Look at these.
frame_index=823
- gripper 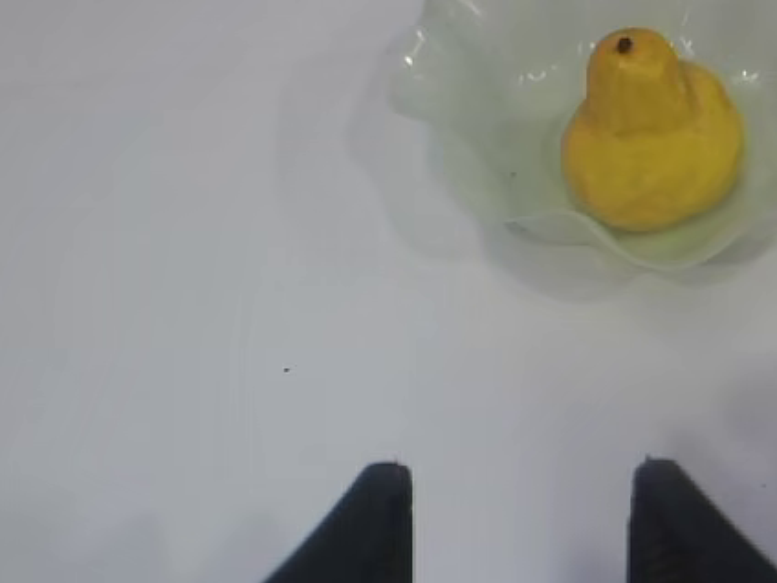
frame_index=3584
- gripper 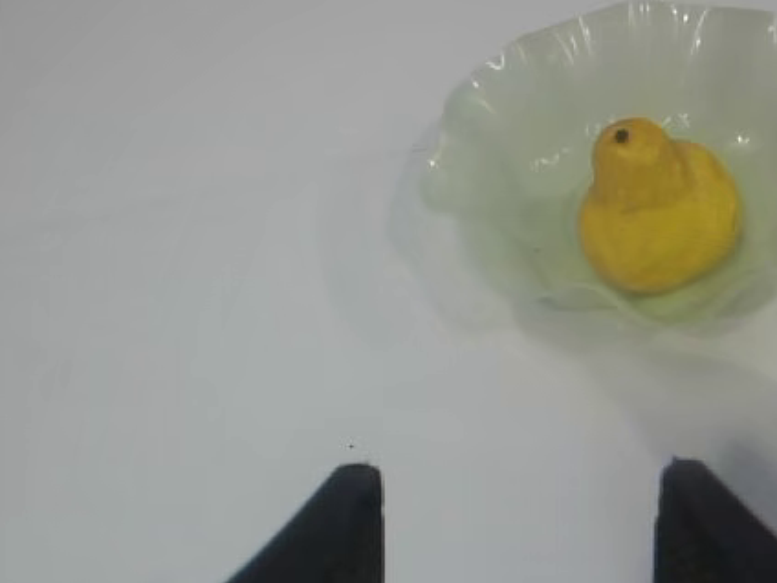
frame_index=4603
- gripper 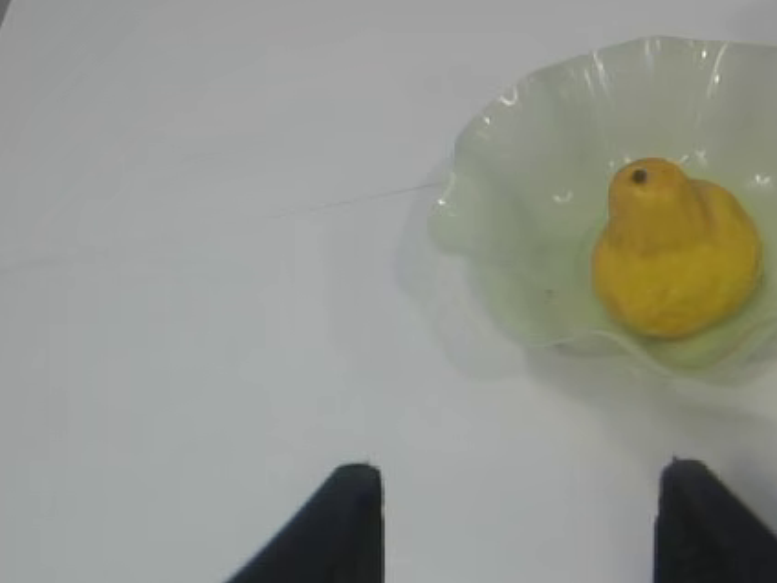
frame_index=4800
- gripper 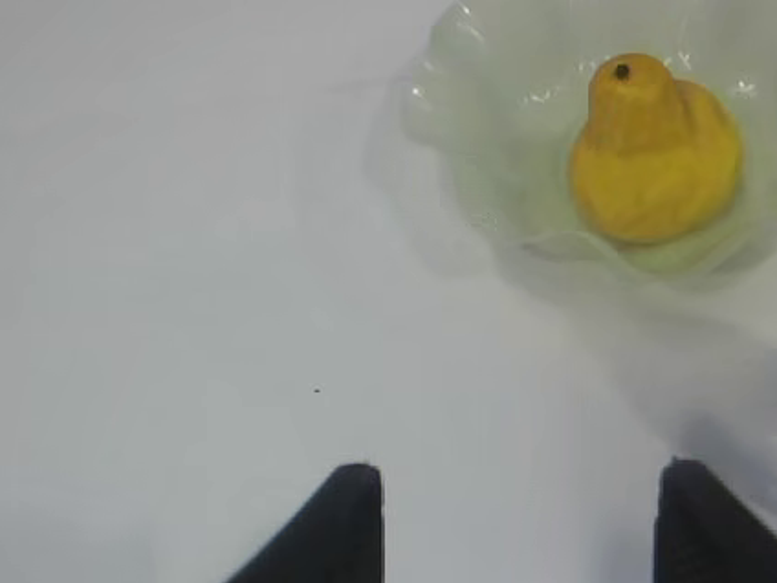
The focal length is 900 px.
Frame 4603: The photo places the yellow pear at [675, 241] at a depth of 37.2 centimetres.
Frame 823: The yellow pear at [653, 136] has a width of 6.9 centimetres.
